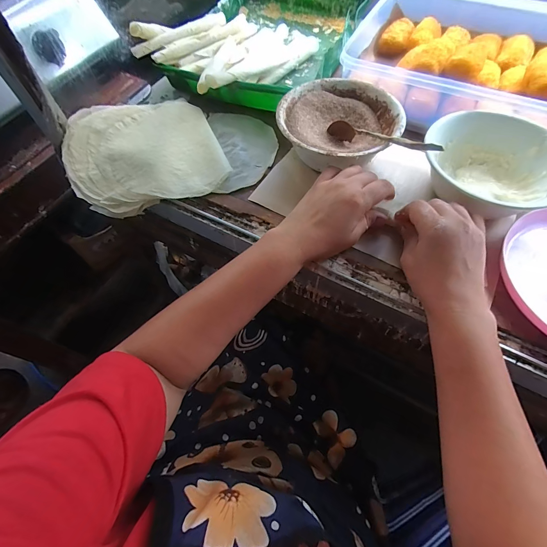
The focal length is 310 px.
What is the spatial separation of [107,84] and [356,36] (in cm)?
47.9

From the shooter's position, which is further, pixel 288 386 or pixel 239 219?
pixel 288 386

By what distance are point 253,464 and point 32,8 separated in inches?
29.77

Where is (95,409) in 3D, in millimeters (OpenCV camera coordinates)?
(-129, 99, 222)

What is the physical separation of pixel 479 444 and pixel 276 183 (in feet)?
1.125

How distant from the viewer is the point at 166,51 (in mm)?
468

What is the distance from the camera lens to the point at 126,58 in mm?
657

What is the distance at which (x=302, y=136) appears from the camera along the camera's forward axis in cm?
38.5

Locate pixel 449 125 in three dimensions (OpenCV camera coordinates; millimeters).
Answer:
(215, -181, 373)

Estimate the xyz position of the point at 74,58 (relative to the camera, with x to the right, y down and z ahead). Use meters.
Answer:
(-0.364, -0.392, 0.558)

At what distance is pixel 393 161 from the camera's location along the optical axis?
0.422 metres

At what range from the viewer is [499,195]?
0.376 m

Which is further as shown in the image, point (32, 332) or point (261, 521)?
point (32, 332)

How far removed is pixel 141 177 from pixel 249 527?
0.383 metres

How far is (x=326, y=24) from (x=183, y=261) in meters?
0.628

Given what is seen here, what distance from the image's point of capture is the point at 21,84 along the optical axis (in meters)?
0.350

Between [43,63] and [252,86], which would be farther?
[43,63]

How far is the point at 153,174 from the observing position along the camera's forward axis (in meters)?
0.388

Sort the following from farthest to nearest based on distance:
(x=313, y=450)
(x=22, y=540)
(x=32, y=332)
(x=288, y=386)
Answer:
(x=32, y=332)
(x=288, y=386)
(x=313, y=450)
(x=22, y=540)

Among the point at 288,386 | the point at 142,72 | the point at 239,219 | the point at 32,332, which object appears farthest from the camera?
the point at 32,332

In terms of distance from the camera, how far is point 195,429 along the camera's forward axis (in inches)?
16.85

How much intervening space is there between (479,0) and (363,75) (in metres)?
0.255

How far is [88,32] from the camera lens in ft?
1.920
